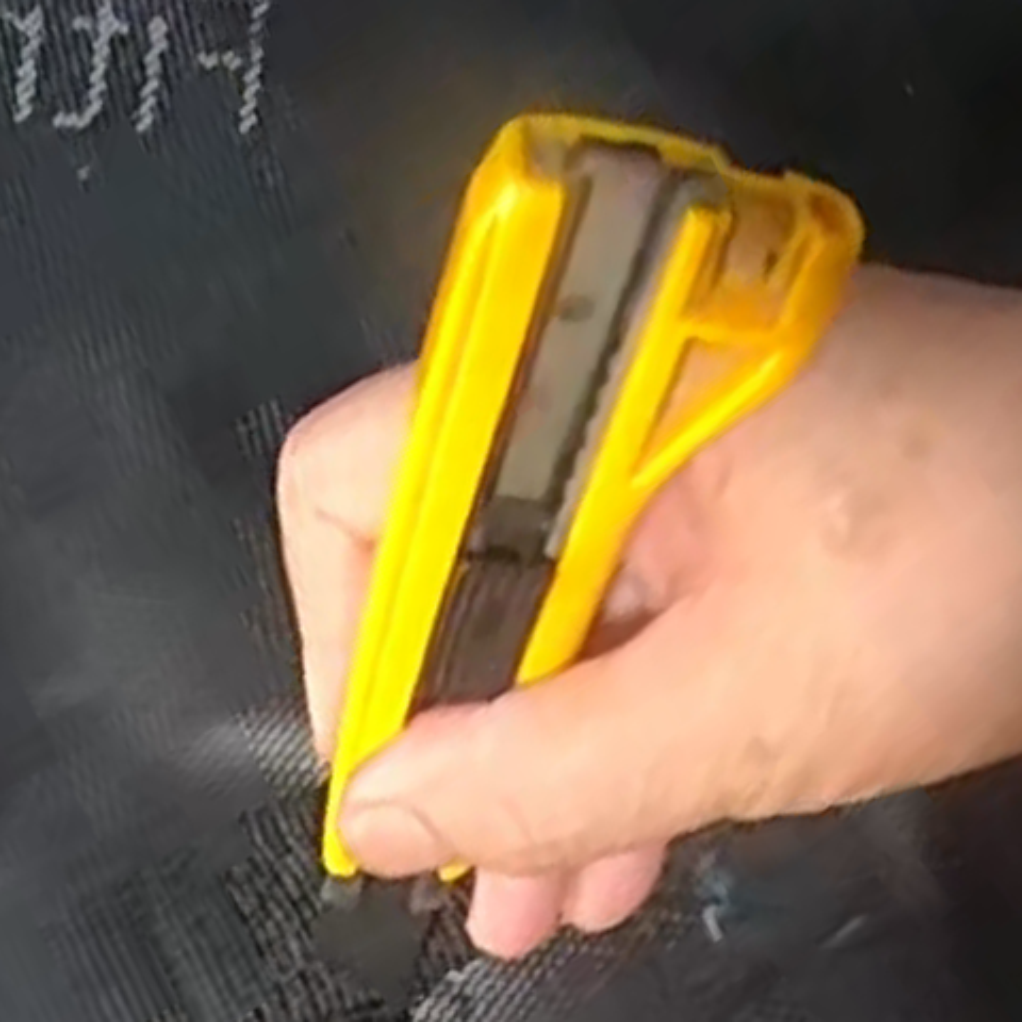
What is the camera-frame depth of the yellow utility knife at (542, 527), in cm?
19.6
